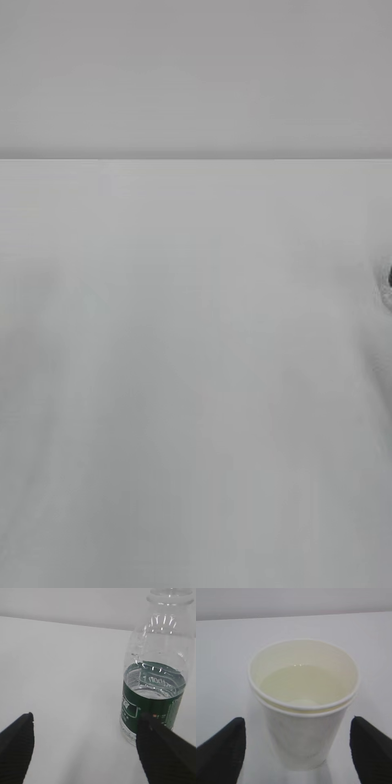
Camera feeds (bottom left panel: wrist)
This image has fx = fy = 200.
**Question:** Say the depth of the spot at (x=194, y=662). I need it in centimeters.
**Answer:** approximately 36.7 centimeters

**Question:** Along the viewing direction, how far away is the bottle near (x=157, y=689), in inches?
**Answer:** approximately 7.1 inches

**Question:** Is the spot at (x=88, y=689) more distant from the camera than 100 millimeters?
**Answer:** yes

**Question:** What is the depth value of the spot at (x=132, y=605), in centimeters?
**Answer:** approximately 45.2 centimeters

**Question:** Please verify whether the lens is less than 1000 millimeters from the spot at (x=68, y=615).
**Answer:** yes

